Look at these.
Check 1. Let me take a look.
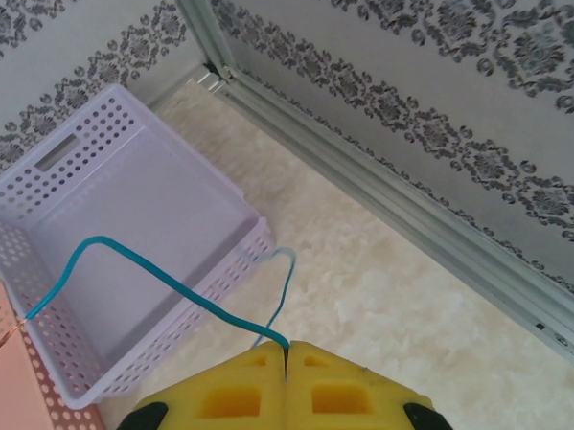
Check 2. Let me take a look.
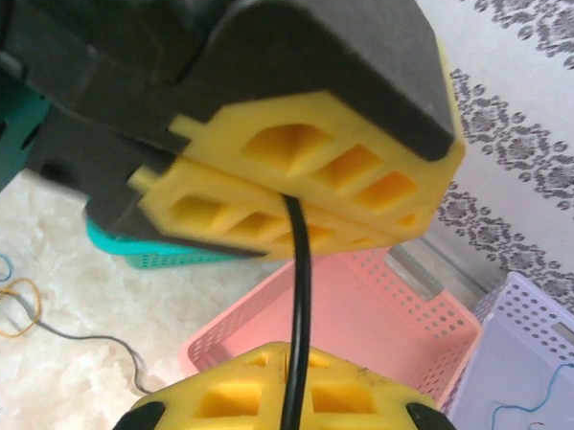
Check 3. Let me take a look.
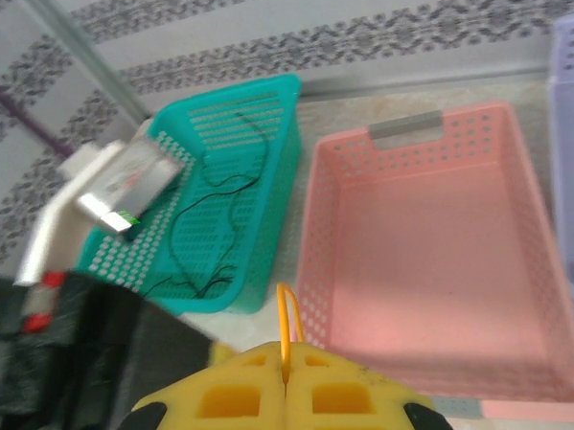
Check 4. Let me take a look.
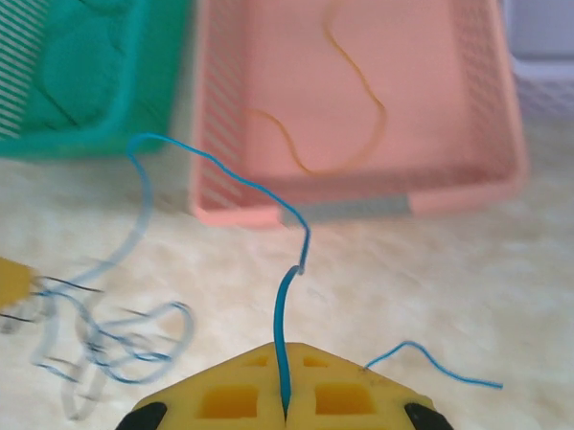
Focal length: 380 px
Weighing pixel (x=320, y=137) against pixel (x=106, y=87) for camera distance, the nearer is pixel (x=320, y=137).
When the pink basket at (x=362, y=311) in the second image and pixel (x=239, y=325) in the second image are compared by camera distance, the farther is the pink basket at (x=362, y=311) in the second image.
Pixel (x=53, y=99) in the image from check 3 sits 74.8 cm from the camera.
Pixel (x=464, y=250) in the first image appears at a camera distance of 41.3 cm.
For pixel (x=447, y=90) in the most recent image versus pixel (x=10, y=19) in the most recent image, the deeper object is pixel (x=10, y=19) in the most recent image.
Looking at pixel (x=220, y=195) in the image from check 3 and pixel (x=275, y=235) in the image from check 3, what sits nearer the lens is pixel (x=275, y=235) in the image from check 3.
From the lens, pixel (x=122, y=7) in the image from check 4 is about 44.9 cm away.
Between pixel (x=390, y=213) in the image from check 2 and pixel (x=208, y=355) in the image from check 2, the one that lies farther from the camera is pixel (x=208, y=355) in the image from check 2.
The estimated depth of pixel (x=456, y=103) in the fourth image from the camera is 31.0 cm.
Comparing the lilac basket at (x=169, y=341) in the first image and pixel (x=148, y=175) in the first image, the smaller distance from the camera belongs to the lilac basket at (x=169, y=341) in the first image.
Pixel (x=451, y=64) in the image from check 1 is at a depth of 29.5 cm.
